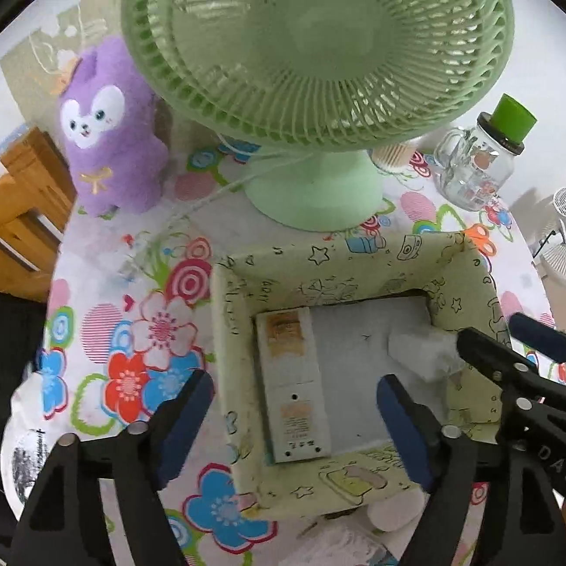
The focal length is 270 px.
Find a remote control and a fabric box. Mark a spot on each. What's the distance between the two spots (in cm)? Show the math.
Remote control: at (294, 383), depth ≈ 19.6 cm
Fabric box: at (333, 270), depth ≈ 17.4 cm
Difference in the image plane ≈ 8.6 cm
Depth difference = 19.6 - 17.4 = 2.2 cm
Straight-line distance = sqrt(difference in the image plane^2 + depth difference^2) = sqrt(8.6^2 + 2.2^2) = 8.9 cm
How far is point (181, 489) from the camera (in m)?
0.181
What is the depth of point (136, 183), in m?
0.240
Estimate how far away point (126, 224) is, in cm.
27.2
